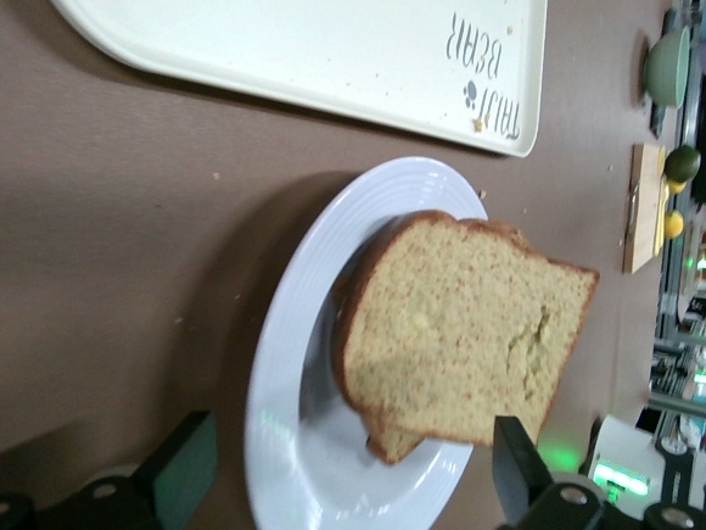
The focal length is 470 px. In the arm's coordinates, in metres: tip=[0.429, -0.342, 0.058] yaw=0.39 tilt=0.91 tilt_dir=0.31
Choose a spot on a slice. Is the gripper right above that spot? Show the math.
Slice: pixel (460, 322)
Going straight down, the gripper lands at: (285, 413)
Offset right in the picture ≈ 0.088 m
Offset up in the picture ≈ 0.022 m
Picture right, in the arm's axes = (cos(yaw), sin(yaw)) = (cos(0.39), sin(0.39)) = (0.925, 0.380)
Picture up, in the arm's axes = (-sin(yaw), cos(yaw)) = (-0.380, 0.925)
Move = offset right * picture right + offset up * picture up = 0.088 * (0.925, 0.380) + 0.022 * (-0.380, 0.925) = (0.073, 0.054) m
Goal = tip + move = (0.429, -0.342) + (0.073, 0.054) = (0.502, -0.288) m
Distance to move = sqrt(0.073^2 + 0.054^2) = 0.091 m
Lined up (within 0.02 m)? 0.091 >= 0.02, so no
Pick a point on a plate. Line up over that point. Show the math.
Plate: pixel (320, 490)
Going straight down, the gripper lands at: (285, 413)
Offset right in the picture ≈ 0.027 m
Offset up in the picture ≈ -0.052 m
Picture right, in the arm's axes = (cos(yaw), sin(yaw)) = (cos(0.39), sin(0.39)) = (0.925, 0.380)
Picture up, in the arm's axes = (-sin(yaw), cos(yaw)) = (-0.380, 0.925)
Move = offset right * picture right + offset up * picture up = 0.027 * (0.925, 0.380) + (-0.052) * (-0.380, 0.925) = (0.045, -0.038) m
Goal = tip + move = (0.429, -0.342) + (0.045, -0.038) = (0.474, -0.380) m
Distance to move = sqrt(0.045^2 + (-0.038)^2) = 0.059 m
Lined up to begin with (within 0.02 m)? 0.059 >= 0.02, so no
